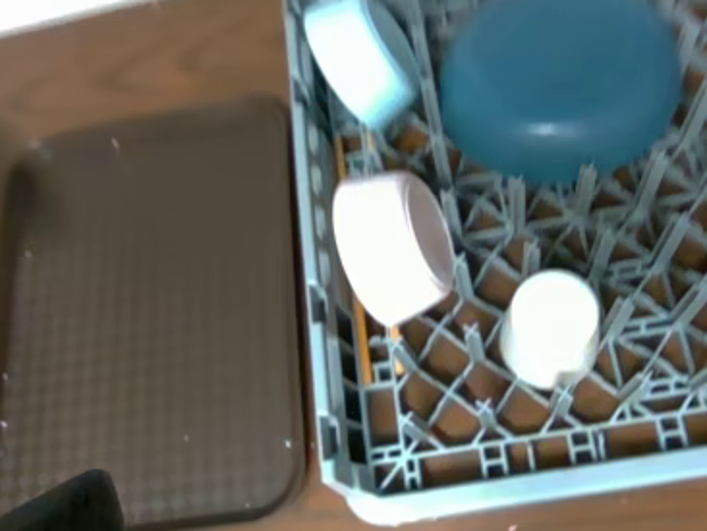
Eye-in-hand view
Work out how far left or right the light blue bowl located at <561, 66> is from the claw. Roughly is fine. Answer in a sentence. Measured left/right from the fingertips, the light blue bowl sits 10 cm to the right.
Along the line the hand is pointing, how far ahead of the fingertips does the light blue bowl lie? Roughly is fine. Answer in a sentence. Counting only the direction the gripper points, the light blue bowl is ahead of the jaw tips by 43 cm.
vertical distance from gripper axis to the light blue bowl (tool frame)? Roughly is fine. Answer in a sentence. On the wrist cam picture, the light blue bowl is away from where the fingers aim, vertically, by 3 cm up.
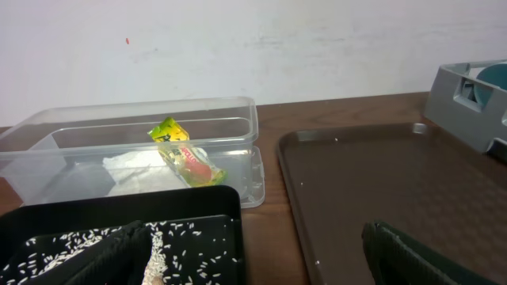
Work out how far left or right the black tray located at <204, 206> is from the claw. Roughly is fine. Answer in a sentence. Measured left/right from the fingertips, the black tray located at <204, 206> sits 6 cm to the left.
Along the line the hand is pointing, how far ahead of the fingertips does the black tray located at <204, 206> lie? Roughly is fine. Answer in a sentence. Counting only the direction the gripper points, the black tray located at <204, 206> is ahead of the jaw tips by 18 cm.
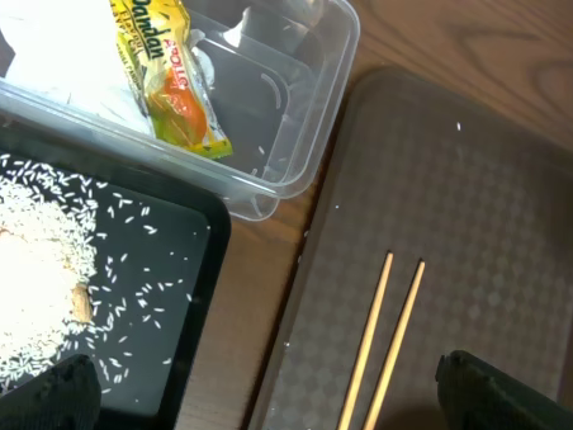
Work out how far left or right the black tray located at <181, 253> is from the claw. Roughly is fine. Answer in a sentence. Measured left/right from the fingertips, the black tray located at <181, 253> sits 6 cm to the left.
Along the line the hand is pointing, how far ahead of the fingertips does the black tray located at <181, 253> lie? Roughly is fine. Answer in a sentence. Counting only the direction the gripper points, the black tray located at <181, 253> is ahead of the jaw tips by 20 cm.
